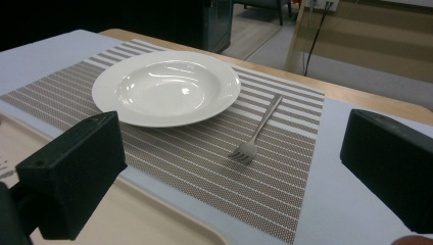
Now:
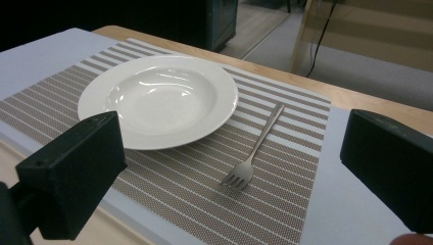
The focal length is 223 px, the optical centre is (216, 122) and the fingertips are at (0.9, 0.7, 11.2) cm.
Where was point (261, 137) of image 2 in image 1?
[262, 122]
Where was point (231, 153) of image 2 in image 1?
[234, 135]
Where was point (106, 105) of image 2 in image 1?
[118, 91]
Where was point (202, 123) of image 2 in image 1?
[206, 108]
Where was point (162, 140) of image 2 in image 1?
[168, 121]
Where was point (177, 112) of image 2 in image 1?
[183, 100]
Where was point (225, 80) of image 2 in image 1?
[227, 73]
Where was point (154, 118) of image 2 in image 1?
[162, 104]
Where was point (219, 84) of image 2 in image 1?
[222, 76]
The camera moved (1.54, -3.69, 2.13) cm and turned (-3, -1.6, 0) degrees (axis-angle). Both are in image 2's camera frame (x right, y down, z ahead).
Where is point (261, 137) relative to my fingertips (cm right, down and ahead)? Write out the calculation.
Same point in image 1: (262, 122)
Lens distortion: small
Without the rotation = (262, 122) rotated by (3, 1.6, 0) degrees = (269, 110)
Disparity in y = 110 - 137 = -27 px
Pixels from centre = 110 - 122 = -12 px
Depth = (focal length * move down - pixels from centre * move ahead) / disparity = (223 * (-3.69) - (-12) * 2.13) / (-27) = (-822.87 - (-25.56)) / (-27) = -797.31 / (-27) = 29.5 cm
Right of the camera = (x - centre x) * depth / focal length = (261 - 216) * 29.5 / 223 = 6.0 cm
Down from the camera = (y - centre y) * depth / focal length = (137 - 122) * 29.5 / 223 = 2.0 cm
From the fingertips = (right, down, depth) - fingertips = (6.0, 2.0, 29.5) - (0.9, 0.7, 11.2) = (5.1, 1.3, 18.3) cm
If I closed now, would that point be between the fingertips? no
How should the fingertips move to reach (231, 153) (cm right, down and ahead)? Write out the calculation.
Same point in image 1: (234, 135)
Lens distortion: small
Without the rotation = (234, 135) rotated by (3, 1.6, 0) degrees = (240, 123)
Disparity in y = 123 - 153 = -30 px
Pixels from centre = 123 - 122 = 1 px
Depth = (focal length * move down - pixels from centre * move ahead) / disparity = (223 * (-3.69) - 1 * 2.13) / (-30) = (-822.87 - 2.13) / (-30) = -825 / (-30) = 27.5 cm
Right of the camera = (x - centre x) * depth / focal length = (231 - 216) * 27.5 / 223 = 1.8 cm
Down from the camera = (y - centre y) * depth / focal length = (153 - 122) * 27.5 / 223 = 3.8 cm
From the fingertips = (right, down, depth) - fingertips = (1.8, 3.8, 27.5) - (0.9, 0.7, 11.2) = (0.9, 3.1, 16.3) cm
If I closed now, would that point be between the fingertips? no
